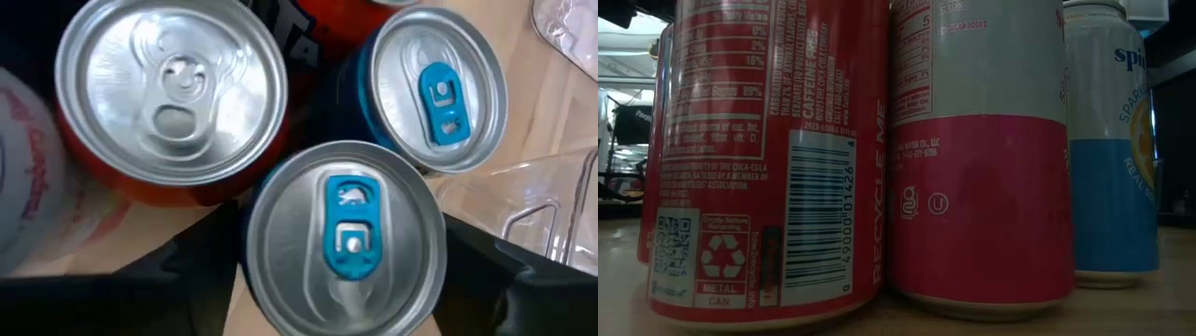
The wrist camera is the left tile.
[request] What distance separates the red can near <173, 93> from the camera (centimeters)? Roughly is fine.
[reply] 7 cm.
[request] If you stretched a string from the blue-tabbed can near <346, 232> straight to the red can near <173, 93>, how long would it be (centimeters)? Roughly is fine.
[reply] ~5 cm
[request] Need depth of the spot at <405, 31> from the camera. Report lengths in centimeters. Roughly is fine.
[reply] The spot at <405, 31> sits about 8 cm away.
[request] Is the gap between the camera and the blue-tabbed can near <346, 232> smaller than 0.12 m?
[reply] Yes
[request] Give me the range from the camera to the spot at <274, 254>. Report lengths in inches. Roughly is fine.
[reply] I'd say 3 in.
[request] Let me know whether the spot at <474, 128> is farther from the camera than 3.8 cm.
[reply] Yes
